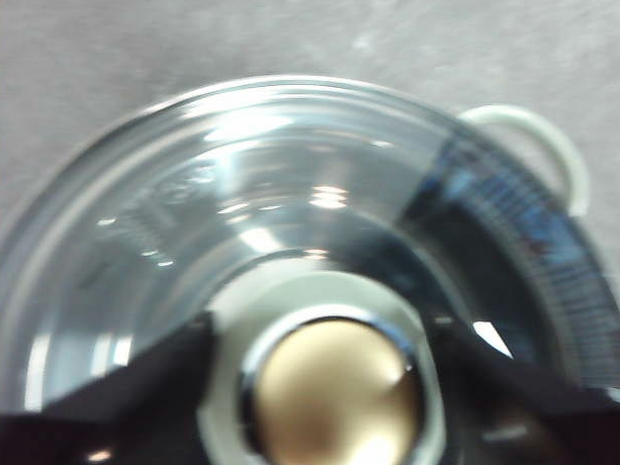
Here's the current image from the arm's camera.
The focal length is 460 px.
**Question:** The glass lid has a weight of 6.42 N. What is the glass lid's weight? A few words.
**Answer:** It weighs 6.42 N.

**Question:** Can you measure point (x=249, y=441) to the lid @ (x=243, y=211)? A rough figure will do.
**Answer:** Roughly 119mm

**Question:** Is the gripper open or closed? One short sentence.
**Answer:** The gripper is partly open, with its fingers on either side of the knob.

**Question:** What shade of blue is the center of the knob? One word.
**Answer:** Gold

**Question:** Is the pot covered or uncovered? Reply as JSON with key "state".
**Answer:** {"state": "covered"}

